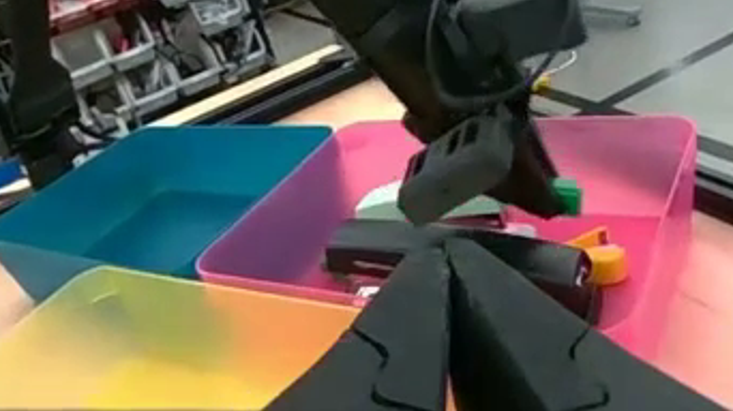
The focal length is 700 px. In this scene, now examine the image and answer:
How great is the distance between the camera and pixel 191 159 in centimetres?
64.9

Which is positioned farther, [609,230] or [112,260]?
[112,260]

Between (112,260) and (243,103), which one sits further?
(243,103)

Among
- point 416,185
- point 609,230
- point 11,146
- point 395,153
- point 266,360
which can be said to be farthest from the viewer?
point 11,146

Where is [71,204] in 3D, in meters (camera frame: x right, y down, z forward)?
(-0.261, -0.002, 0.618)

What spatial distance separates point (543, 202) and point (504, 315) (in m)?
0.33

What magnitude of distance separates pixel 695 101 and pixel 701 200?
6.552ft

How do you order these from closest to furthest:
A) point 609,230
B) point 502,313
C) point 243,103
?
point 502,313, point 609,230, point 243,103

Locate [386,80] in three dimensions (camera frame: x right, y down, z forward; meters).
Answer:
(0.011, -0.065, 0.357)

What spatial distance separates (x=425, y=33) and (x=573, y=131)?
0.490 feet

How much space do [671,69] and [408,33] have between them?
2.37 m

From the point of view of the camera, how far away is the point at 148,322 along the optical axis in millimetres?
447

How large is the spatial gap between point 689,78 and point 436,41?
2307 millimetres

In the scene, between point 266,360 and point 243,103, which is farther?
point 243,103

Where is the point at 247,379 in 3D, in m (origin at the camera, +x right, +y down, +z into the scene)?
(-0.069, 0.101, 0.413)

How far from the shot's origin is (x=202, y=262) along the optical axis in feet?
1.36

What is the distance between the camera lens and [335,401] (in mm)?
61

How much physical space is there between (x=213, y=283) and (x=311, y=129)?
18.6 cm

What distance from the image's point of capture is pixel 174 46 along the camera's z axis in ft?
7.58

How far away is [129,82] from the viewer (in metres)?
2.23

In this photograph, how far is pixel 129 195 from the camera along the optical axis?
663 mm

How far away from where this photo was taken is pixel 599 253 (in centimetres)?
39.2

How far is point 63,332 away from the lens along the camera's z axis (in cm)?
43.6
